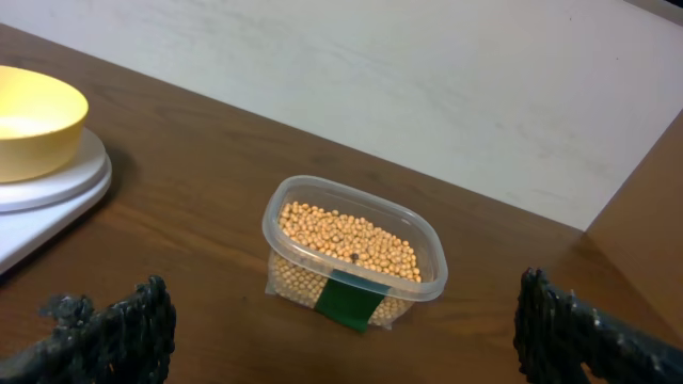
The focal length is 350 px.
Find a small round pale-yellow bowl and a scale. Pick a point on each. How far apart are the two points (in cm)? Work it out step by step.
Small round pale-yellow bowl: pixel (44, 106), depth ≈ 29.8 cm
Scale: pixel (44, 202), depth ≈ 25.8 cm
Offset in the image plane ≈ 8.9 cm
Depth offset = 29.8 − 25.8 = 4.0 cm
Distance = √(offset in the image plane² + depth offset²) = √(8.9² + 4.0²) = 9.8 cm
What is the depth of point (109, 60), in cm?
57.1
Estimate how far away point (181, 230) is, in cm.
32.4
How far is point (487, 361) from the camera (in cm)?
30.9
